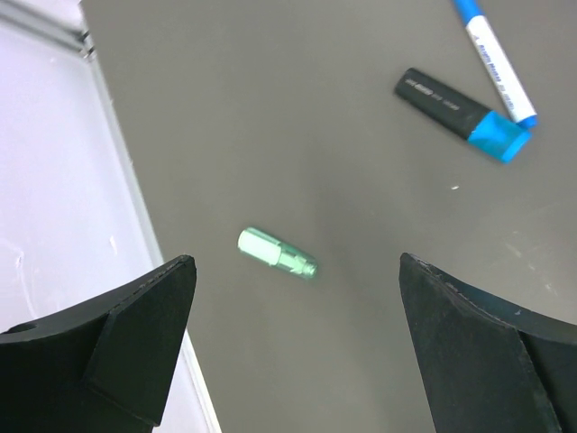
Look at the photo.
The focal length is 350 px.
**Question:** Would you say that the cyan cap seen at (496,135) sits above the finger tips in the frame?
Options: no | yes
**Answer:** yes

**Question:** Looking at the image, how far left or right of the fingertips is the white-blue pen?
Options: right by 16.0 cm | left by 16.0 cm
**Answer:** right by 16.0 cm

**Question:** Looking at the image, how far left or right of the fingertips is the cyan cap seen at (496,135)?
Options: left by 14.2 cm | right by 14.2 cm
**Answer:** right by 14.2 cm

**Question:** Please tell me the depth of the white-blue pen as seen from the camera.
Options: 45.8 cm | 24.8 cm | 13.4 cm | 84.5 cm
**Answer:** 24.8 cm

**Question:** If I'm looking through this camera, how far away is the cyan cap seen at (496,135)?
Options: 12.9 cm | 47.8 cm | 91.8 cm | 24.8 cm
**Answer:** 24.8 cm

